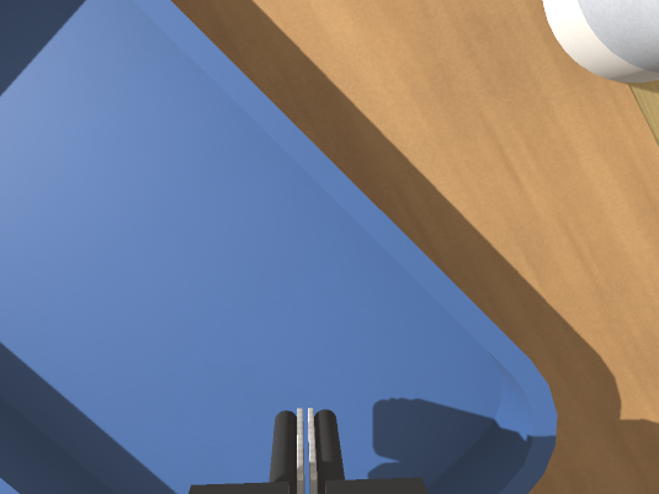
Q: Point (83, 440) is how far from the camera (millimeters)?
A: Around 141 mm.
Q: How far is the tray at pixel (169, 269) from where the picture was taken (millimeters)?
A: Around 135 mm.
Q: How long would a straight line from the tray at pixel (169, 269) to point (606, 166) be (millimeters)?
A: Around 114 mm.
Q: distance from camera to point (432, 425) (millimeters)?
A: Around 146 mm.
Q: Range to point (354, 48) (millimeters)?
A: Around 132 mm.
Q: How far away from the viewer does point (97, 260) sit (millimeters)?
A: Around 134 mm.
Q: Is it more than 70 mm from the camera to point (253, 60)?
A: Yes.
